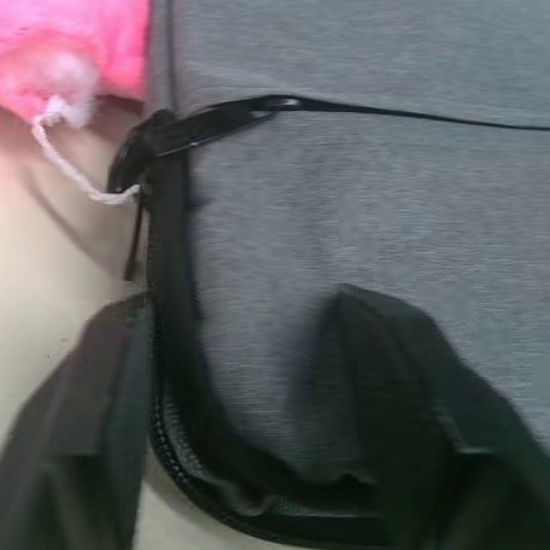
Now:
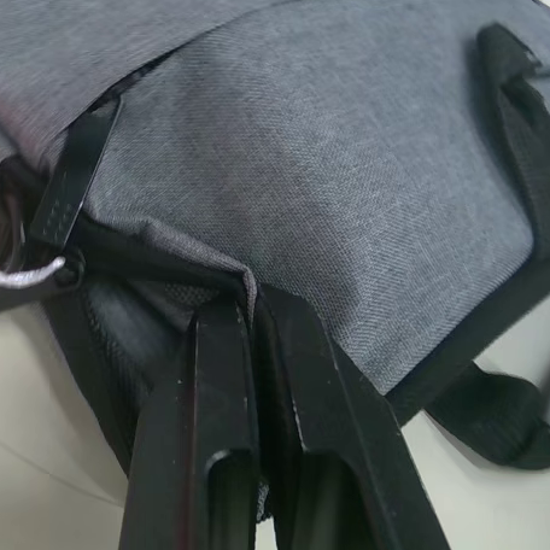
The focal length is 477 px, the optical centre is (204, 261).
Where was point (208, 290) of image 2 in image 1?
moved
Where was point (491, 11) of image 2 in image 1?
out of view
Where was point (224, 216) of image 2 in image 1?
moved
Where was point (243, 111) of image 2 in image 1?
moved
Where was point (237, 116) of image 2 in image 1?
moved
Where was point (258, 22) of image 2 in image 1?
moved
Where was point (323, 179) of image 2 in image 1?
moved
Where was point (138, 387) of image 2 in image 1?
moved
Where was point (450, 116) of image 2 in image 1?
out of view
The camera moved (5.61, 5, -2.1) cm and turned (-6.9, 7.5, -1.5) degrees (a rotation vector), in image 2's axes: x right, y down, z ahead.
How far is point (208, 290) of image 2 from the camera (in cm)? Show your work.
Match in image 1: it moved, so can't triangulate
Depth by eye ≈ 9.2 cm
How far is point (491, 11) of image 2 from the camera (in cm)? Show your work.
Match in image 1: out of view, so can't triangulate
Depth by eye ≈ 15.2 cm
